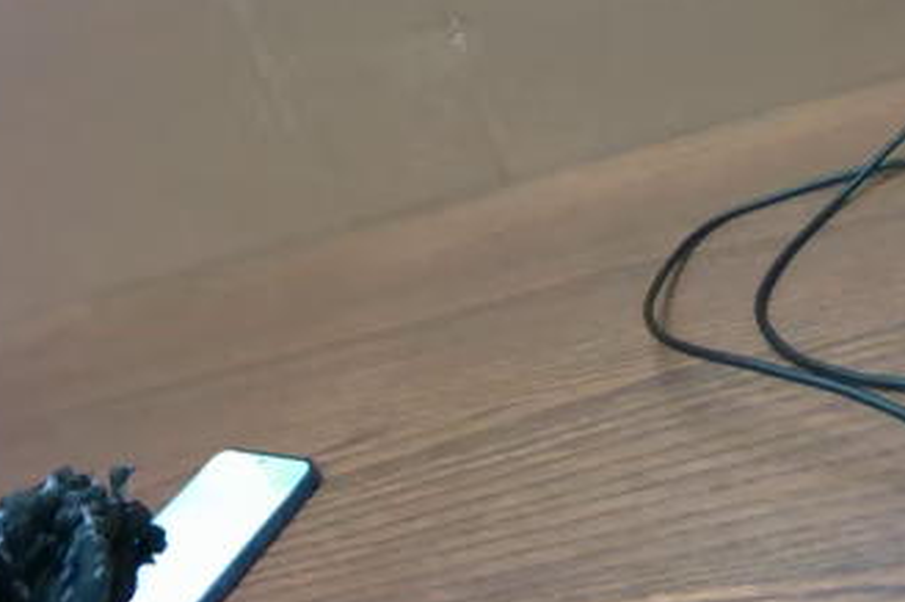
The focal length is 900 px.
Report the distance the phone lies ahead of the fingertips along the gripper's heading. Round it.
Roughly 24 cm
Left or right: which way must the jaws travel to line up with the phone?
Left
